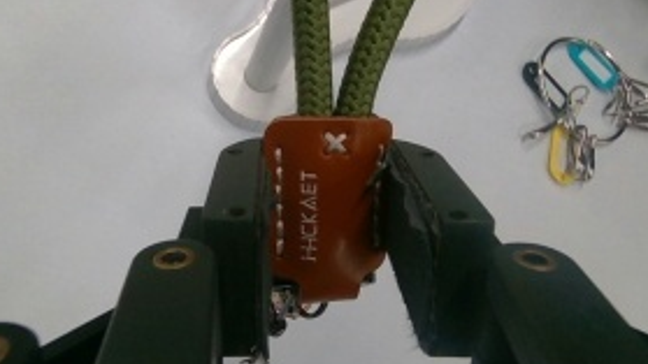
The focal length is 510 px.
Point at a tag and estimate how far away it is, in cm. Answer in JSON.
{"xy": [324, 149], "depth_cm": 10.2}
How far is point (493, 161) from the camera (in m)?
0.342
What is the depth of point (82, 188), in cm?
26.3
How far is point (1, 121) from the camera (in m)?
0.259
